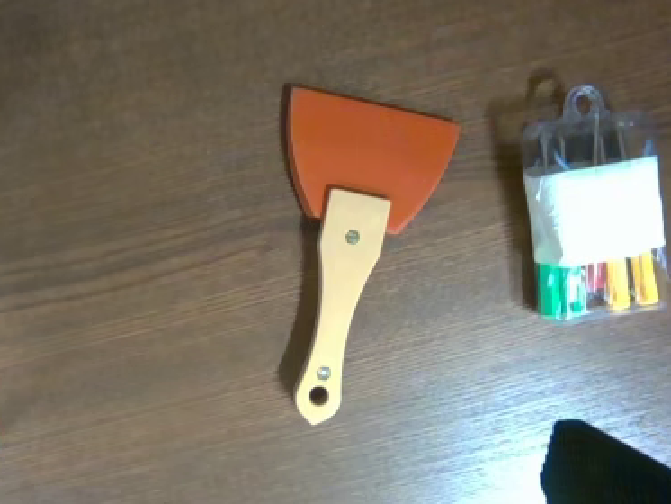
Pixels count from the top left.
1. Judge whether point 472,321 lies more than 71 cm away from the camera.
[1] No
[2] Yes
[1]
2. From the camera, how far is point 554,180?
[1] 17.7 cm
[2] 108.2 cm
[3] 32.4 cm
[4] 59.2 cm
[3]
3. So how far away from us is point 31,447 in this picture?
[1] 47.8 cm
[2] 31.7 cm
[2]
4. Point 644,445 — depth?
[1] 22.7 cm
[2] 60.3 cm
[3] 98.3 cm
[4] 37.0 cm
[4]
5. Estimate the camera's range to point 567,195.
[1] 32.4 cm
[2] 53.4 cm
[1]
